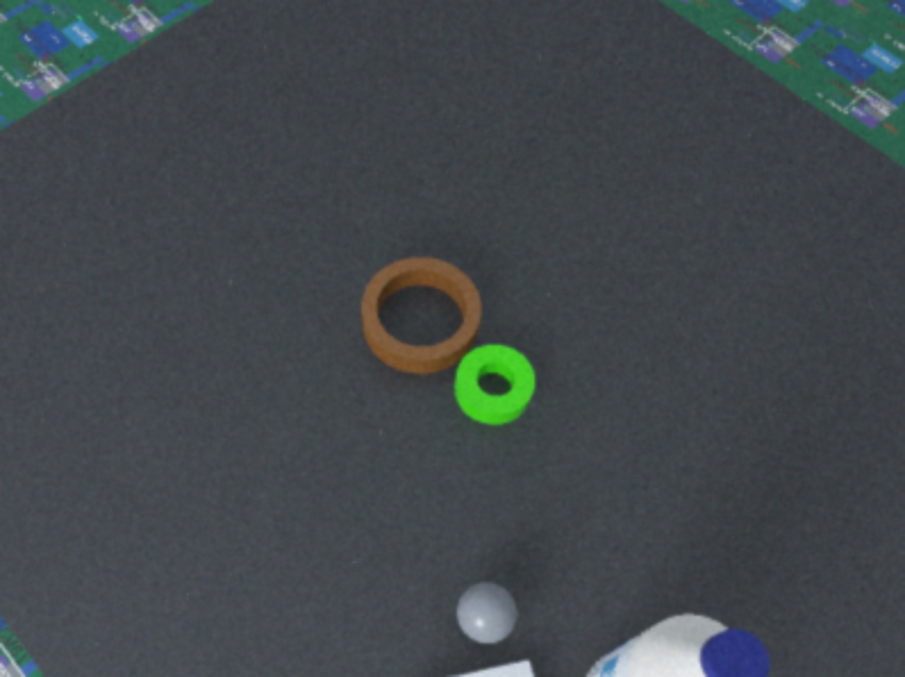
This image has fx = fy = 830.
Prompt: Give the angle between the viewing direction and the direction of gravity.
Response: 30°.

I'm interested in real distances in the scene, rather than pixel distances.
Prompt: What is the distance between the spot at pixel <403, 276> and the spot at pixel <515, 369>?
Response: 5in.

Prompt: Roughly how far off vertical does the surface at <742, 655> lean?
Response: 90°.

